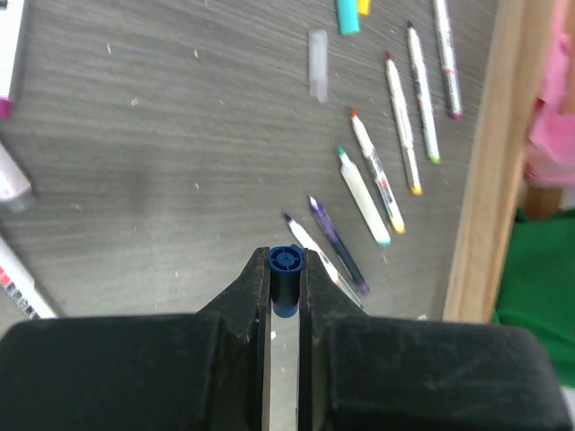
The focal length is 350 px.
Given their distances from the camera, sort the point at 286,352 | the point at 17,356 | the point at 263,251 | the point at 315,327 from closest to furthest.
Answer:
the point at 17,356 → the point at 315,327 → the point at 263,251 → the point at 286,352

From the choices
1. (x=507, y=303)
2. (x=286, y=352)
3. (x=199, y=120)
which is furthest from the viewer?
(x=507, y=303)

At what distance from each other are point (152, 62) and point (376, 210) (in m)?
0.22

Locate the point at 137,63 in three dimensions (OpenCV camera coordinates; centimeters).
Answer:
(-7.3, -7.4, 16.8)

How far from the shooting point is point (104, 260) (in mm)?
177

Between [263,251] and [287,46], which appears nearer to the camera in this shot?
[263,251]

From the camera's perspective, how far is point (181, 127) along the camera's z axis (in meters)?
0.19

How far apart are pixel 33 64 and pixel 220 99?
8.7 centimetres

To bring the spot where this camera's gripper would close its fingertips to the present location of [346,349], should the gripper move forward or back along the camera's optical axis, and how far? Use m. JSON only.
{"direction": "back", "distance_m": 0.106}

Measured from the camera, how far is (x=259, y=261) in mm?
125

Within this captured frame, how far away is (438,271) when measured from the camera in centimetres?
42.7

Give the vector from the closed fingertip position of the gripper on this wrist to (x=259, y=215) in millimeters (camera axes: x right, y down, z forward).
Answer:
(-17, -18, 85)

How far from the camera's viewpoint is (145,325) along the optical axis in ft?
0.11

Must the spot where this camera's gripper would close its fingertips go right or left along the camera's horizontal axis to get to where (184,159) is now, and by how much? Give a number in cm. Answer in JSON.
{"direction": "left", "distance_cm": 5.5}

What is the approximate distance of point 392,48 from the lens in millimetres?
284

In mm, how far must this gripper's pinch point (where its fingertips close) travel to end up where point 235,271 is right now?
90

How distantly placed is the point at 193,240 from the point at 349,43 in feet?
0.58

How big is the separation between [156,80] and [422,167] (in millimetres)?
268

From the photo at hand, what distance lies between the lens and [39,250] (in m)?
0.16

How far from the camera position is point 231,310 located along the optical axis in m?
0.08

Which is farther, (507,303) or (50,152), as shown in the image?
(507,303)

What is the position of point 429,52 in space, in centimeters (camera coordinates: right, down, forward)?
(12.8, -15.0, 31.7)

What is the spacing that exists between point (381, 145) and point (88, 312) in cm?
24.6

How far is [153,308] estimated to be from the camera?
200mm

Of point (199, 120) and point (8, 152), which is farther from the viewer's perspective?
point (199, 120)

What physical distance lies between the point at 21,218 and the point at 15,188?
0.02 m

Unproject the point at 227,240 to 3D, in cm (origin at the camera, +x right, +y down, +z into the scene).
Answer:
(-3.8, 1.5, 22.3)
